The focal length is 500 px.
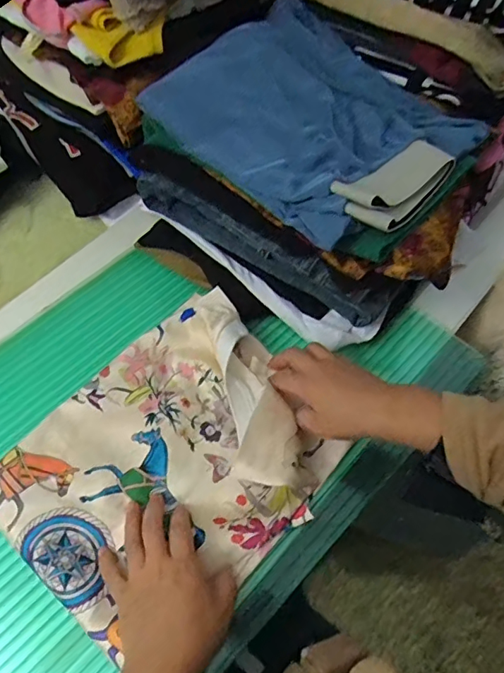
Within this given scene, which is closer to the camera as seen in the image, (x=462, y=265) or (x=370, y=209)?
(x=370, y=209)

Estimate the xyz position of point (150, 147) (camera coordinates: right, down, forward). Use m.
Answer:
(-0.109, -0.201, 0.537)

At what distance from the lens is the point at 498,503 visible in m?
0.403

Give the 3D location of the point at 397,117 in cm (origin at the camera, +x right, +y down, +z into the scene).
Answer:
(15.0, -22.6, 53.0)

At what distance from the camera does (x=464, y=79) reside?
1.685 ft

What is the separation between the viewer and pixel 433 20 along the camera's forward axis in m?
0.492

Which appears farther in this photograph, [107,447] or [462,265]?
[462,265]

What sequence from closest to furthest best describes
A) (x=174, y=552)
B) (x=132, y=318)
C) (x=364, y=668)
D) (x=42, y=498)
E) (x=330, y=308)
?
(x=364, y=668)
(x=174, y=552)
(x=42, y=498)
(x=330, y=308)
(x=132, y=318)

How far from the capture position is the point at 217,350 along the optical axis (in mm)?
521

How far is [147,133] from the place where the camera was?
547 mm

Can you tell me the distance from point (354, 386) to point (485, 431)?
11.5cm

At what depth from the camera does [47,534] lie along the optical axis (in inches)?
17.33

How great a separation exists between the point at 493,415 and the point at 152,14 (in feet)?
1.669

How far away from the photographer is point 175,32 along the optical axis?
55.6 cm

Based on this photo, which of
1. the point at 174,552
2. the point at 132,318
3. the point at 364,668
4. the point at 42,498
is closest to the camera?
the point at 364,668

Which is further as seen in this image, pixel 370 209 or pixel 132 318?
pixel 132 318

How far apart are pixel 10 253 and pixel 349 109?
463 mm

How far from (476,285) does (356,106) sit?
0.278m

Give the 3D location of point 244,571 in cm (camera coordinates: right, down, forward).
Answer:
(-0.7, 21.3, 44.8)

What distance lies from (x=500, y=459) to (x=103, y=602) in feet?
1.139

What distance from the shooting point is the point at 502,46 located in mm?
479

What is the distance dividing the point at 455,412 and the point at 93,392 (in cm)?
34.6

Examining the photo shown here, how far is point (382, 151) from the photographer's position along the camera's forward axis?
0.506m
